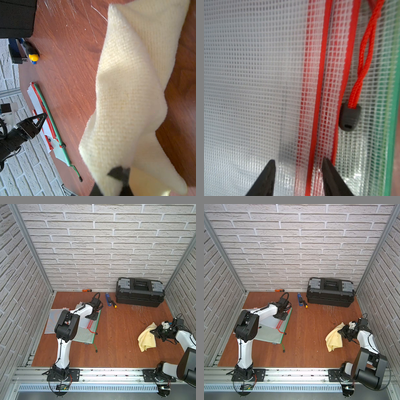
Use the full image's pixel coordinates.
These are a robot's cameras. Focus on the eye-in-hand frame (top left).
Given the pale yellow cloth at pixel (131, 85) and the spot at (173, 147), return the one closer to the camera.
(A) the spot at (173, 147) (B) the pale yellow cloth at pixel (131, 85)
B
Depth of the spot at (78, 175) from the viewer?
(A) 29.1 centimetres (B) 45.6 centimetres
B
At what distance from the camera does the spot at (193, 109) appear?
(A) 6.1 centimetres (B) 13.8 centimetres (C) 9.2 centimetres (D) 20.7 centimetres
C
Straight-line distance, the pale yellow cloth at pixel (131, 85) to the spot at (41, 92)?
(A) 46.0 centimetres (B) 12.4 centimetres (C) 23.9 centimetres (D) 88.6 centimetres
A
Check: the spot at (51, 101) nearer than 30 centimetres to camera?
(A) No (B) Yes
A
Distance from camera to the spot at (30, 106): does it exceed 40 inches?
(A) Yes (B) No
B
